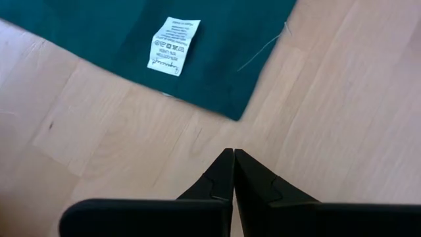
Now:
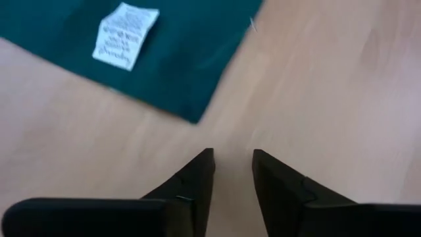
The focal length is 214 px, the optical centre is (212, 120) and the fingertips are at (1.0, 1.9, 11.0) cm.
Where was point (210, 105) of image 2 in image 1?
[250, 103]
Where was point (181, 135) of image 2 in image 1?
[225, 132]
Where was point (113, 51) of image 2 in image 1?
[164, 61]
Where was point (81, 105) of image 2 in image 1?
[141, 108]
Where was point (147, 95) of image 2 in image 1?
[194, 97]
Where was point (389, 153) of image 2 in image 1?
out of view
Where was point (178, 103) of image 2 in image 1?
[220, 103]
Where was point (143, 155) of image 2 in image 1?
[192, 151]
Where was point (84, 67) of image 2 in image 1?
[141, 76]
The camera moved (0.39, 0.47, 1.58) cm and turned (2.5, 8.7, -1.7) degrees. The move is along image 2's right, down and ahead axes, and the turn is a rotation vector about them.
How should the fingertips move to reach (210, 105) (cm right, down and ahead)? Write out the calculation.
Same point in image 1: (250, 103)
Lens distortion: small
Corrected for the turn = (250, 103) rotated by (-2.5, -8.7, 1.7) degrees = (217, 113)
Parallax in y = 113 − 105 = 8 px, too small to triangulate
Depth by eye ≈ 11.4 cm
Right of the camera = (x − centre x) × depth / focal length = (210 − 212) × 11.4 / 214 = -0.1 cm
Down from the camera = (y − centre y) × depth / focal length = (105 − 120) × 11.4 / 214 = -0.8 cm
From the fingertips = (right, down, depth) − fingertips = (-0.1, -0.8, 11.4) − (1.0, 1.9, 11.0) = (-1.1, -2.7, 0.4) cm
Between the fingers? no
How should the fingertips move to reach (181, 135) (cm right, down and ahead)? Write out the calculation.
Same point in image 1: (225, 132)
Lens distortion: small
Corrected for the turn = (225, 132) rotated by (-2.5, -8.7, 1.7) degrees = (192, 141)
Parallax in x = 192 − 181 = 11 px
Pixels from centre = 192 − 212 = -20 px
Depth = (focal length × move right − pixels from centre × move ahead) / parallax = (214 × 0.39 − (-20) × 1.58) / 11 = (83.46 − (-31.6)) / 11 = 115.06 / 11 = 10.5 cm
Right of the camera = (x − centre x) × depth / focal length = (181 − 212) × 10.5 / 214 = -1.5 cm
Down from the camera = (y − centre y) × depth / focal length = (135 − 120) × 10.5 / 214 = 0.7 cm
From the fingertips = (right, down, depth) − fingertips = (-1.5, 0.7, 10.5) − (1.0, 1.9, 11.0) = (-2.5, -1.2, -0.5) cm
Between the fingers? maybe
